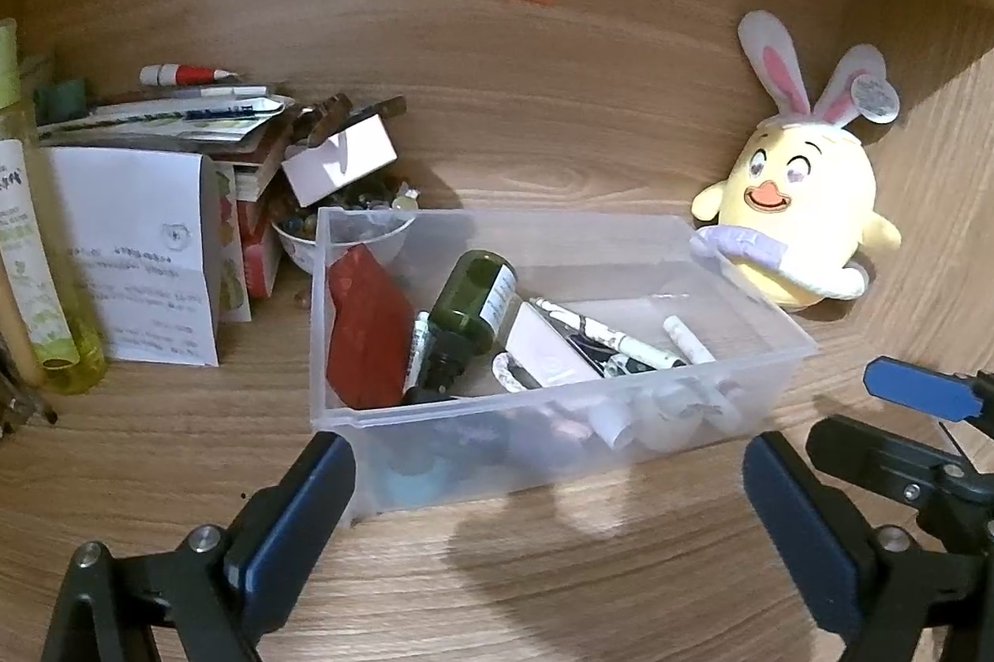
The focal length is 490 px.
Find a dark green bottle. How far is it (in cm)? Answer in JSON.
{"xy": [472, 305], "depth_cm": 26.9}
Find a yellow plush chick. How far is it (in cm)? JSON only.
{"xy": [793, 212], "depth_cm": 36.1}
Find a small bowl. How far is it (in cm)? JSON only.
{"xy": [385, 244], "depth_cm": 28.8}
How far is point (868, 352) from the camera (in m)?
0.396
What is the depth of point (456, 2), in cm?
30.9
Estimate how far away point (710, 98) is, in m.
0.420
